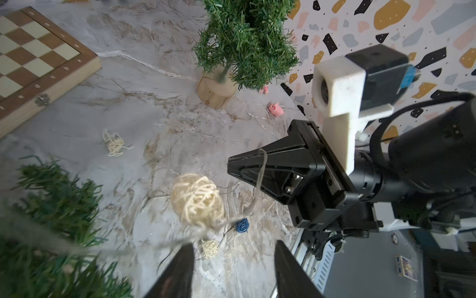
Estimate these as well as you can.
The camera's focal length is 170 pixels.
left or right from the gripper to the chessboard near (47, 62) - left
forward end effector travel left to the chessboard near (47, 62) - 24.7 cm
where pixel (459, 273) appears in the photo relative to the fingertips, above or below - below
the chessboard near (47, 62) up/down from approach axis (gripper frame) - 9.2 cm up
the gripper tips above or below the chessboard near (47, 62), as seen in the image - below
